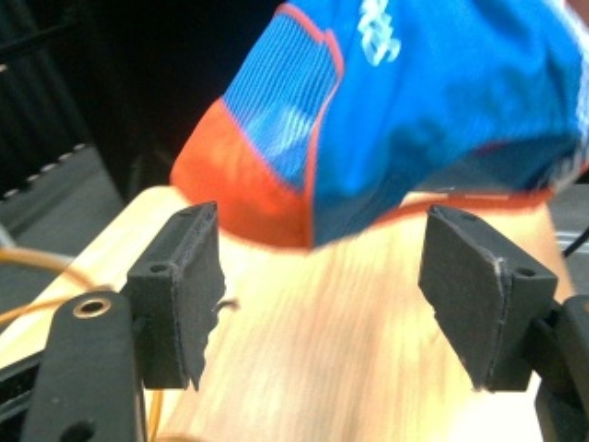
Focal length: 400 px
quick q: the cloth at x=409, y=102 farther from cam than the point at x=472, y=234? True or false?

True

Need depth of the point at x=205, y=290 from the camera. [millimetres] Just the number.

92

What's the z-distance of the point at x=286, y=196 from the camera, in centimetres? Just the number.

15

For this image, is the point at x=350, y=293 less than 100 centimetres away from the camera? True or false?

True

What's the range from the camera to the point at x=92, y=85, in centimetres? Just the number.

134

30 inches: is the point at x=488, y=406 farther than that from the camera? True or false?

False

